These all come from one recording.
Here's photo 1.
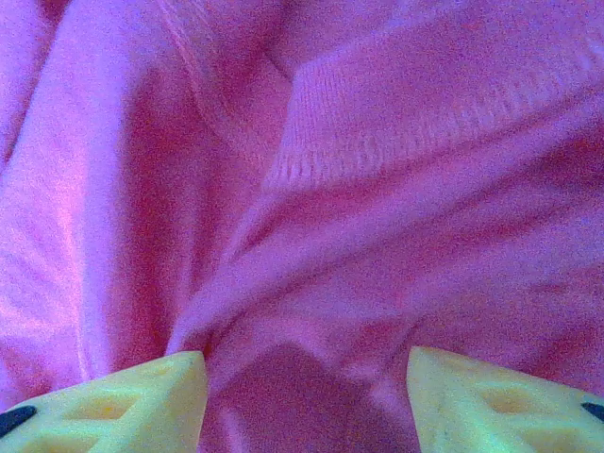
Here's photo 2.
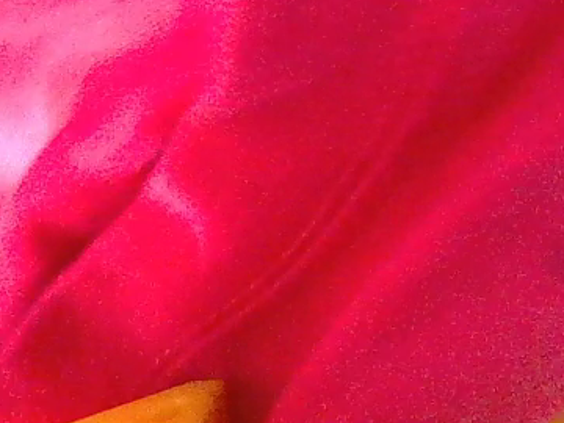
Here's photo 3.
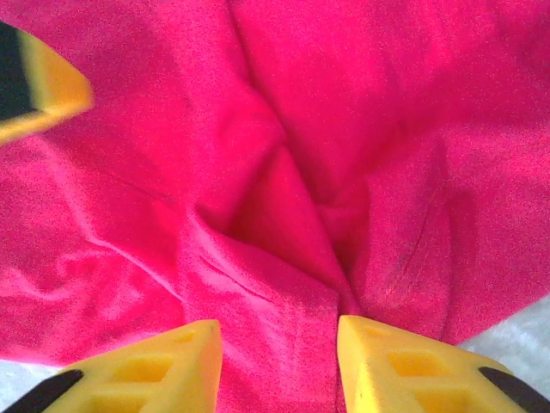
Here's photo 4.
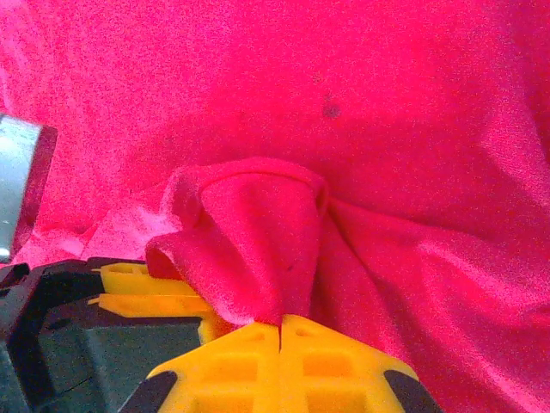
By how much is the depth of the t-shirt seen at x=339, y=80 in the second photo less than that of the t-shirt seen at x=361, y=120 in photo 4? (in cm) 5.1 cm
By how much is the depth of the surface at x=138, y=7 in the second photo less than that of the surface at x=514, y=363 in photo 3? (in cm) 5.4 cm
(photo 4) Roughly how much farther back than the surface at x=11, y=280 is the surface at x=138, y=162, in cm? 8.3 cm
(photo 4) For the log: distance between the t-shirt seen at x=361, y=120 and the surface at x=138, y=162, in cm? 15.8 cm
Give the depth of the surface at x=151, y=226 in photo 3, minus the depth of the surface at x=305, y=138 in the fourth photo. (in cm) 4.2 cm
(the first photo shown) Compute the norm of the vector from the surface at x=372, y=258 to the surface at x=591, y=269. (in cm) 5.5 cm
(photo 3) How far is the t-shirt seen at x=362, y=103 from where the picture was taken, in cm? 16.9 cm
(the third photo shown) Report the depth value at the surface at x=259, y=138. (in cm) 16.8 cm
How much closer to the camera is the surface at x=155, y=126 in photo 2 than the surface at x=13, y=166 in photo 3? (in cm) 18.1 cm
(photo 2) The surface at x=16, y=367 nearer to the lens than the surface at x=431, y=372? No
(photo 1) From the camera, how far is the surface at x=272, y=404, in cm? 11.7 cm
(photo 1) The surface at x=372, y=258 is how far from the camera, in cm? 10.6 cm
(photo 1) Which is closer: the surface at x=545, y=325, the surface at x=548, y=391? The surface at x=548, y=391
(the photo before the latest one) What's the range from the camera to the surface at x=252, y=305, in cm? 15.0 cm
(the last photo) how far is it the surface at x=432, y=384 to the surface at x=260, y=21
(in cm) 16.8 cm
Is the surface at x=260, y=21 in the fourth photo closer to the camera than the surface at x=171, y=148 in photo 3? Yes
